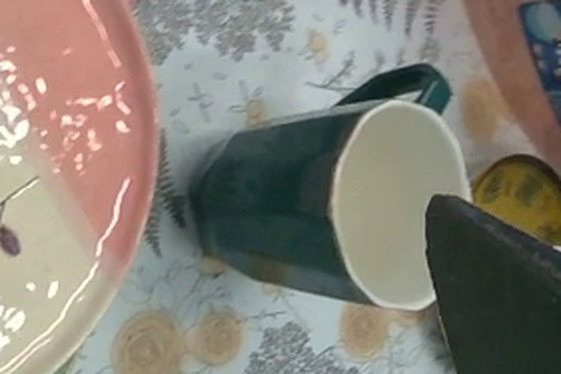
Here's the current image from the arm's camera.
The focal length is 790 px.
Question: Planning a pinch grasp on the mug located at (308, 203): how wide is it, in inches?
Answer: 3.0

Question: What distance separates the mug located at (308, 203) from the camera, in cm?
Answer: 29.8

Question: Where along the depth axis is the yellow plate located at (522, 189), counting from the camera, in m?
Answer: 0.526

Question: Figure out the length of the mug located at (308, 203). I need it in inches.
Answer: 4.9

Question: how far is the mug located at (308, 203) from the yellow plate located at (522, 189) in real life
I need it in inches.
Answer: 11.3

